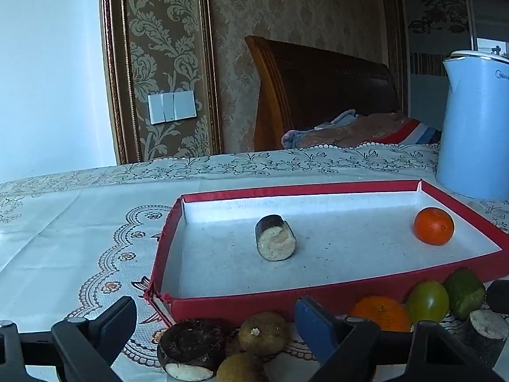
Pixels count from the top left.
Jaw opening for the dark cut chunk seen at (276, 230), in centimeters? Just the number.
3.4
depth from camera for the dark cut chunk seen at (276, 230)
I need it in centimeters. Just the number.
28.4
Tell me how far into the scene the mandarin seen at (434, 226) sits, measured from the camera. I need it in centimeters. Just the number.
27.9
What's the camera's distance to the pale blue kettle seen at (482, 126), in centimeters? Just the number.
36.7
